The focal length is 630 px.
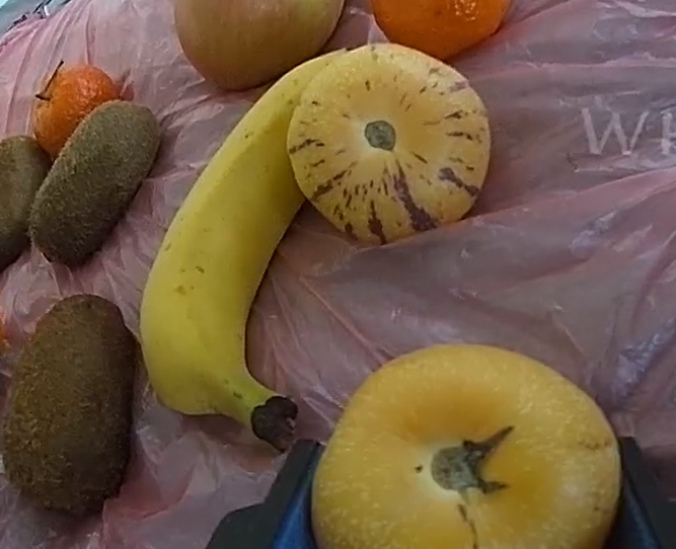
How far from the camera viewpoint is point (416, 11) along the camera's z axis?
0.184 m

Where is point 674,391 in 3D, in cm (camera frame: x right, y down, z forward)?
(6.3, 2.2, 10.4)

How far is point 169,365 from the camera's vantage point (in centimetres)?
15.5

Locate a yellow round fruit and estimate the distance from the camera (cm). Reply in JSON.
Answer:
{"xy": [467, 488], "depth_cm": 8.3}

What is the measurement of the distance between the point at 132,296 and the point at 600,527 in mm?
163

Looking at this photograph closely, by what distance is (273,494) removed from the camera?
93 millimetres

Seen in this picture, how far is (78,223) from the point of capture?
22.1cm

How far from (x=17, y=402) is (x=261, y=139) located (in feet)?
0.350

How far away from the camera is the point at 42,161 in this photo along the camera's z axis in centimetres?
28.0

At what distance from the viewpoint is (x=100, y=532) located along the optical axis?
0.151 meters

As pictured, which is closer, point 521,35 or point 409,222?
point 409,222

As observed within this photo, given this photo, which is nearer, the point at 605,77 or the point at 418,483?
the point at 418,483

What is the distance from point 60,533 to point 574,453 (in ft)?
0.490

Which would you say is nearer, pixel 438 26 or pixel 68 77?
pixel 438 26

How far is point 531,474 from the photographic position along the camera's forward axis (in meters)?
0.081

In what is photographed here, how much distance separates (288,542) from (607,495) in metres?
0.048

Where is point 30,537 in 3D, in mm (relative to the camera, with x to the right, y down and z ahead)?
(-98, 77, 163)

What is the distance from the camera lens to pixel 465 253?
0.146 metres
